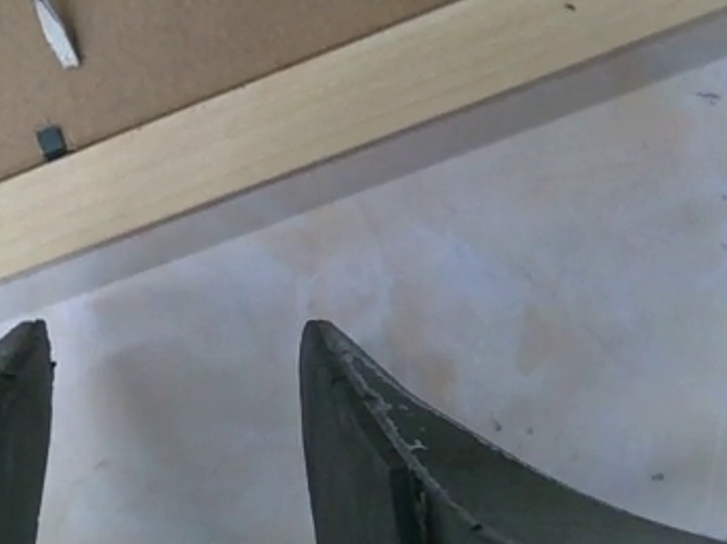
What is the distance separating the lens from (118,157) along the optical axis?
0.15m

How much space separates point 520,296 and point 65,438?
0.09 m

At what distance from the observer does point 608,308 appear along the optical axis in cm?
16.5

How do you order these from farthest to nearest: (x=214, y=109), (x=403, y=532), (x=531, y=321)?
(x=531, y=321), (x=214, y=109), (x=403, y=532)

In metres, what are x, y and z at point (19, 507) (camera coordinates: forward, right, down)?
(0.111, -0.043, 0.030)

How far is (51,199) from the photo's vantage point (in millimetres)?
147

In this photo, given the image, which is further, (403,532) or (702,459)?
(702,459)

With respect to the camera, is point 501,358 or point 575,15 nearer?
point 575,15

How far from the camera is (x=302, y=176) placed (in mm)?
157

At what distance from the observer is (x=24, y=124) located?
0.15m

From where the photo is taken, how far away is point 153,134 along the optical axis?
0.14 metres

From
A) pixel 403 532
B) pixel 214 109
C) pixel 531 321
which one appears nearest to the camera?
pixel 403 532

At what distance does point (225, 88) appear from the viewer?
15.0 cm

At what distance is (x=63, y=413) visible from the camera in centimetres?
16.4

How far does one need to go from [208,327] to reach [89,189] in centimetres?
3.4

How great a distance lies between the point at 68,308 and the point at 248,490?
4.7 centimetres

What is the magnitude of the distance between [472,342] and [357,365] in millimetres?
46

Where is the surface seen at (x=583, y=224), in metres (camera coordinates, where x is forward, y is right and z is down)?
(0.162, 0.036, -0.008)

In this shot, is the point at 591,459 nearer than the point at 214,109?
No

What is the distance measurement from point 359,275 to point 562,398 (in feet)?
0.14

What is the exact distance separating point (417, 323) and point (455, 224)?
1.8 centimetres

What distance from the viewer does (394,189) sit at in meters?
0.16

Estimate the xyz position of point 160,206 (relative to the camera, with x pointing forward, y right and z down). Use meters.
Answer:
(0.147, -0.034, -0.011)
